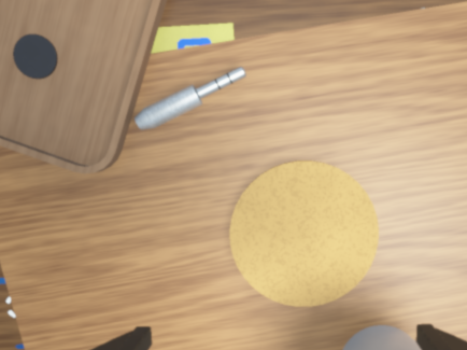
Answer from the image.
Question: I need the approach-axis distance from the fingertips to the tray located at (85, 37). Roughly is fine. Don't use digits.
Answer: four inches

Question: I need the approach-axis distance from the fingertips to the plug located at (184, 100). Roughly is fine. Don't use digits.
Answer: four inches

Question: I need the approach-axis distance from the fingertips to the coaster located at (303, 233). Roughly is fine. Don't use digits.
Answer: four inches

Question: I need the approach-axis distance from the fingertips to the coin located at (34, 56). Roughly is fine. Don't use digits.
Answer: four inches

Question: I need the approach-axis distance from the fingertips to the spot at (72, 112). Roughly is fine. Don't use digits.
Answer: four inches

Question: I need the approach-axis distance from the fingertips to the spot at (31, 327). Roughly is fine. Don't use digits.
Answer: five inches

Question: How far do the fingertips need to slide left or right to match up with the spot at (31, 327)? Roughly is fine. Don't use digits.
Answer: left six inches

